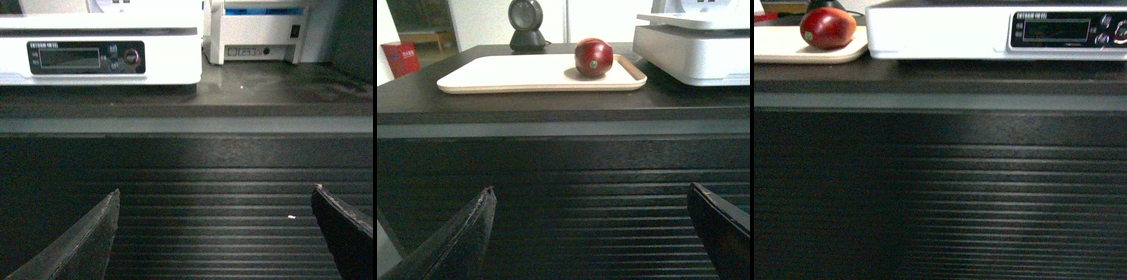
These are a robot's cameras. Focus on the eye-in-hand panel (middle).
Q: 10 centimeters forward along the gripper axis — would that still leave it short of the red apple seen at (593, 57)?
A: yes
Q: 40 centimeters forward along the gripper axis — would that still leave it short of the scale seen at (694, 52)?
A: no
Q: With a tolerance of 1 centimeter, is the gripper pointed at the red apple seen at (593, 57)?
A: no
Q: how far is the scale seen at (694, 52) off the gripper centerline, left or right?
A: 141 millimeters right
